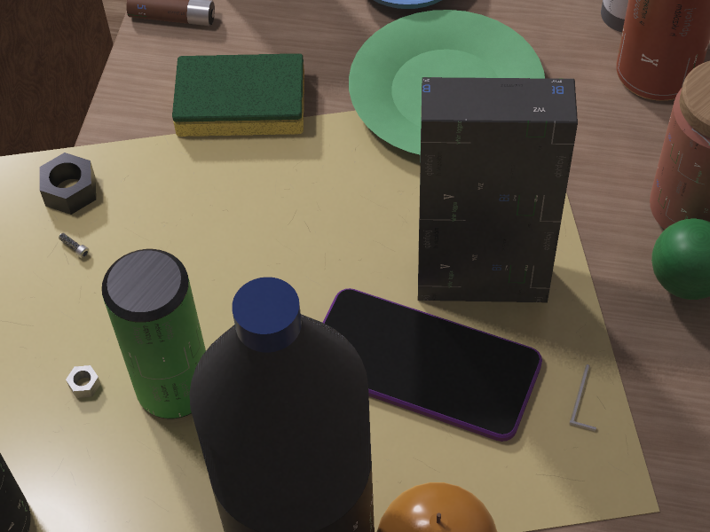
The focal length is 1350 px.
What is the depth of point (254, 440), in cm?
63.1
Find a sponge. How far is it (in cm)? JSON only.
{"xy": [239, 95], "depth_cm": 104.5}
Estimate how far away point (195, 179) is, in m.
1.031
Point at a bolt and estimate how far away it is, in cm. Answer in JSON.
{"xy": [74, 246], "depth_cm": 99.2}
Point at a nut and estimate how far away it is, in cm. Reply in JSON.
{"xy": [63, 173], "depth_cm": 102.7}
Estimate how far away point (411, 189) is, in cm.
102.1
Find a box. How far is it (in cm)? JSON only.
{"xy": [493, 185], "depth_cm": 84.9}
